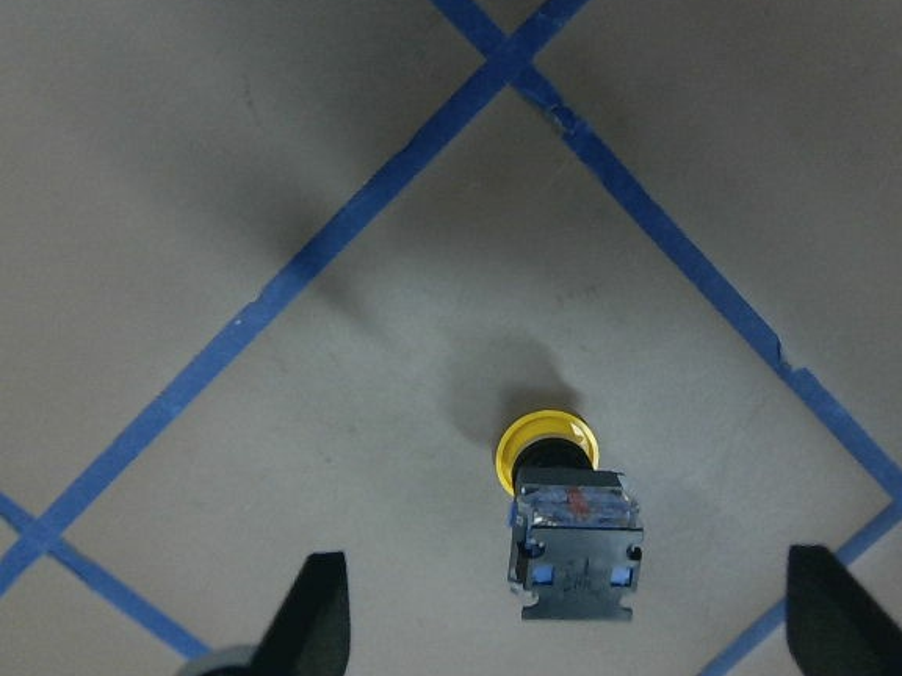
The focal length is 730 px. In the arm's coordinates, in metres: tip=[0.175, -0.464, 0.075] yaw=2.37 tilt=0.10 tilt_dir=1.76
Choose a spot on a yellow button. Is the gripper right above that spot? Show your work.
Yellow button: at (539, 423)
Going straight down, the gripper lands at: (531, 458)
Error right in the image ≈ 0.006 m
Error up in the image ≈ 0.001 m
Image right, in the arm's axes = (cos(yaw), sin(yaw)) = (cos(2.37), sin(2.37)) = (-0.717, 0.697)
Image up, in the arm's axes = (-sin(yaw), cos(yaw)) = (-0.697, -0.717)
Move = error right × image right + error up × image up = 0.006 × (-0.717, 0.697) + 0.001 × (-0.697, -0.717) = (-0.005, 0.003) m
Goal = tip + move = (0.175, -0.464) + (-0.005, 0.003) = (0.170, -0.461) m
Distance to move = √((-0.005)² + 0.003²) = 0.006 m
Lined up (within 0.02 m)? 0.006 < 0.02, so yes
